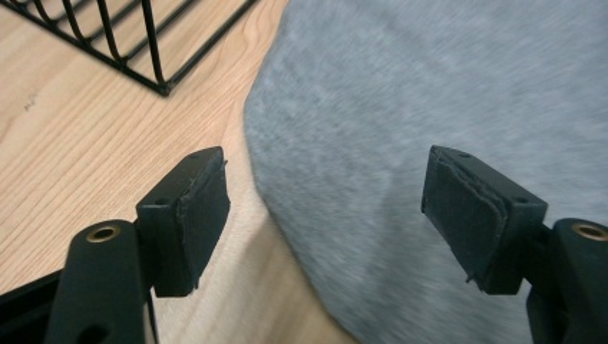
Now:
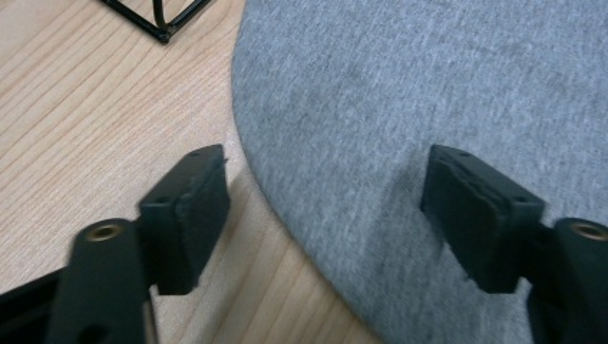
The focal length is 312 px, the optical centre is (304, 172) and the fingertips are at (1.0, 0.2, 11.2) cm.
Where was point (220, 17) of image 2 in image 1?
[210, 70]
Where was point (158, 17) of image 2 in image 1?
[158, 77]
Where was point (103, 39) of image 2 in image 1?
[118, 99]
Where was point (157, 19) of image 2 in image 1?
[157, 78]
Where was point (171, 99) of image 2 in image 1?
[171, 140]
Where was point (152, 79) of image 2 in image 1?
[156, 126]
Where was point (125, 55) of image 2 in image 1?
[135, 109]
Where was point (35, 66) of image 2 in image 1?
[66, 126]
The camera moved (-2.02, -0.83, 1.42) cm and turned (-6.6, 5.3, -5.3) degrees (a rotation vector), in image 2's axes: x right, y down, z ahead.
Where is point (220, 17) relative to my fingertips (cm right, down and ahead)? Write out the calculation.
Same point in image 1: (210, 70)
Lens distortion: small
Corrected for the turn = (210, 70) rotated by (6.6, -5.3, 5.3) degrees = (185, 14)
Parallax in x = 185 - 220 = -35 px
Pixels from centre = 185 - 304 = -119 px
Depth = (focal length * move right - pixels from centre * move ahead) / parallax = (312 * (-2.02) - (-119) * 1.42) / (-35) = (-630.24 - (-168.98)) / (-35) = -461.26 / (-35) = 13.2 cm
Right of the camera = (x - centre x) * depth / focal length = (220 - 304) * 13.2 / 312 = -3.6 cm
Down from the camera = (y - centre y) * depth / focal length = (17 - 172) * 13.2 / 312 = -6.6 cm
Offset = (right, down, depth) - fingertips = (-3.6, -6.6, 13.2) - (1.0, 0.2, 11.2) = (-4.6, -6.8, 2.0) cm
Is that point where the fingertips would close? no
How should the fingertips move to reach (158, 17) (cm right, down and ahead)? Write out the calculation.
Same point in image 1: (158, 77)
Lens distortion: small
Corrected for the turn = (158, 77) rotated by (6.6, -5.3, 5.3) degrees = (125, 14)
Parallax in x = 125 - 158 = -33 px
Pixels from centre = 125 - 304 = -179 px
Depth = (focal length * move right - pixels from centre * move ahead) / parallax = (312 * (-2.02) - (-179) * 1.42) / (-33) = (-630.24 - (-254.18)) / (-33) = -376.06 / (-33) = 11.4 cm
Right of the camera = (x - centre x) * depth / focal length = (158 - 304) * 11.4 / 312 = -5.3 cm
Down from the camera = (y - centre y) * depth / focal length = (17 - 172) * 11.4 / 312 = -5.7 cm
Offset = (right, down, depth) - fingertips = (-5.3, -5.7, 11.4) - (1.0, 0.2, 11.2) = (-6.3, -5.9, 0.2) cm
Is that point where the fingertips would close? no
